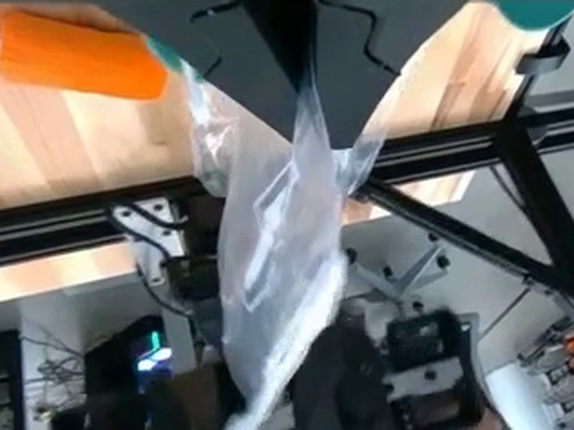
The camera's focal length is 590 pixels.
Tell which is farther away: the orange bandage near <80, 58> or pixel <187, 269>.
Pixel <187, 269>.
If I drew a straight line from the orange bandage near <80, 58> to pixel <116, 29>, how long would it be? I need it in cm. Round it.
5 centimeters.
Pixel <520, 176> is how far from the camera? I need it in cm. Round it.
64 centimeters.
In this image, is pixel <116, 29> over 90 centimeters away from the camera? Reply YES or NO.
NO.
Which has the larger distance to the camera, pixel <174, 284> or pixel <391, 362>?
Pixel <174, 284>.
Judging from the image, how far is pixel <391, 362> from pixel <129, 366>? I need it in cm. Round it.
283 centimeters.
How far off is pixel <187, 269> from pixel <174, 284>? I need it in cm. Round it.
2 centimeters.
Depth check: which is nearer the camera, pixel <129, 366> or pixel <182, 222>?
Pixel <182, 222>.
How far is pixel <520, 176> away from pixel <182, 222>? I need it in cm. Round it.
38 centimeters.
